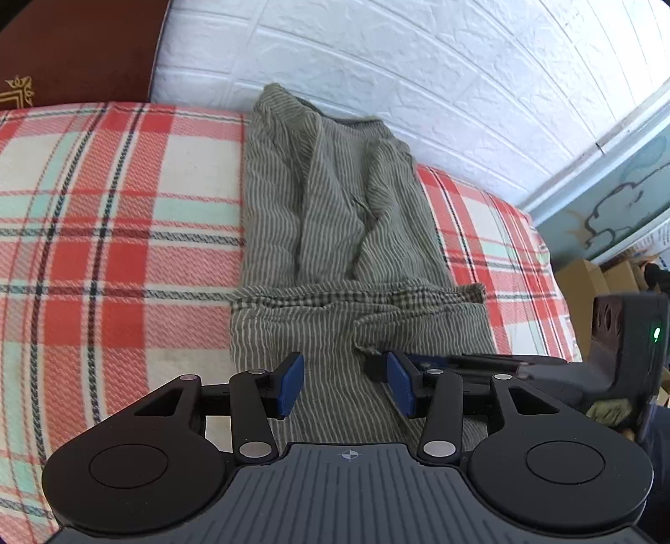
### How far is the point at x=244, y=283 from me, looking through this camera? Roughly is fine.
roughly 0.23 meters

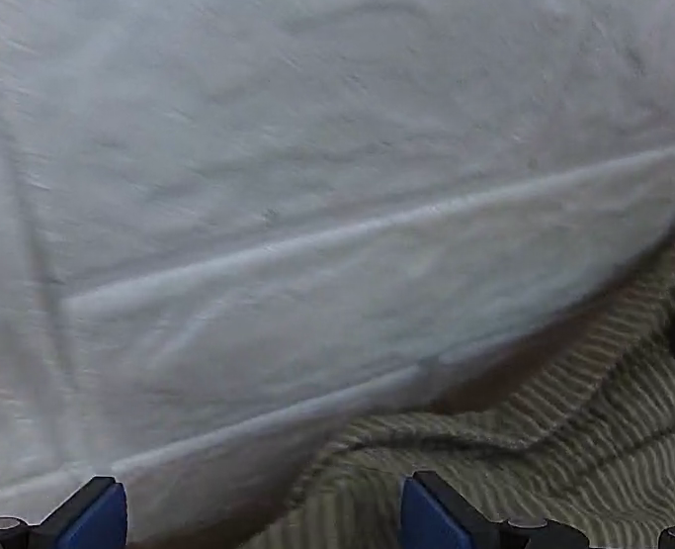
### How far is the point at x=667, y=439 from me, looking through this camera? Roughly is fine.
roughly 0.21 meters

